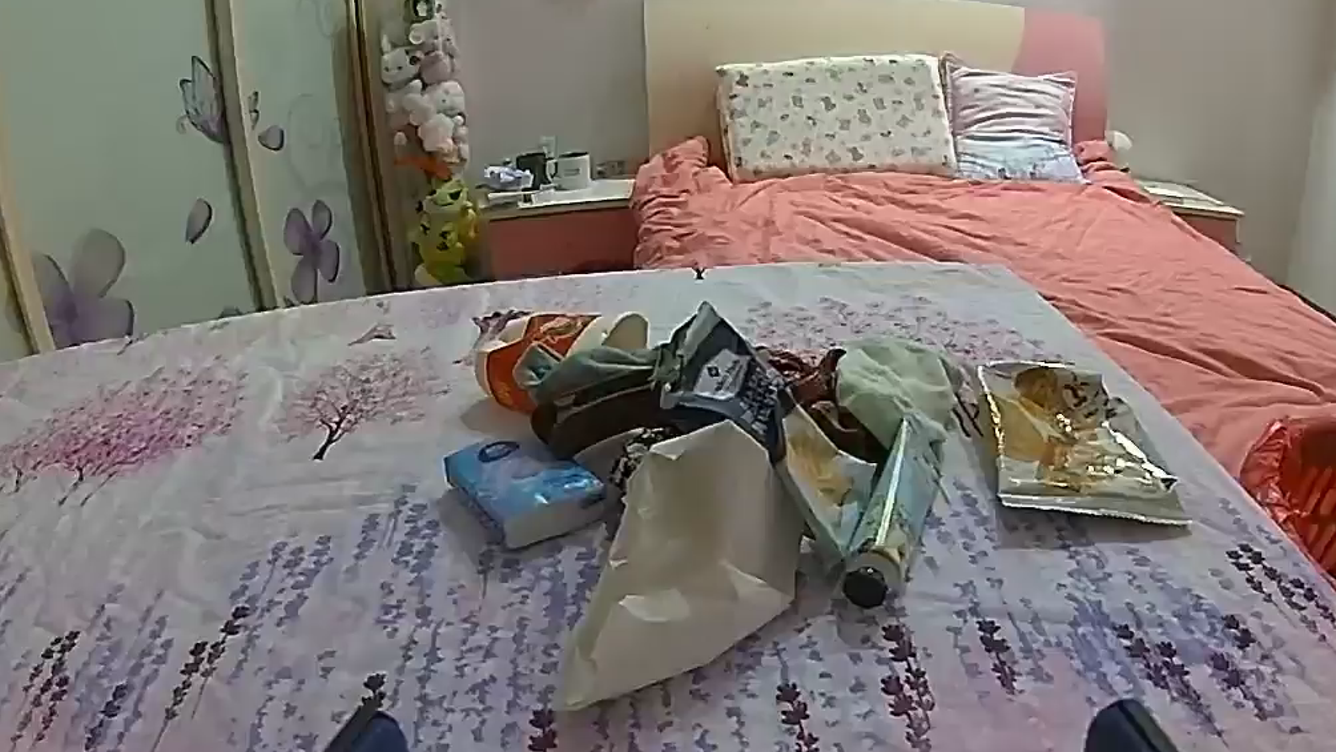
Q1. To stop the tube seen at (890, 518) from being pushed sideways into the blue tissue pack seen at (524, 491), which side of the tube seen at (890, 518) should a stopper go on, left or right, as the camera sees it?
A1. Left

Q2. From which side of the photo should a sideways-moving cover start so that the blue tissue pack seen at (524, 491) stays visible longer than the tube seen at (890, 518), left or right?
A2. Right

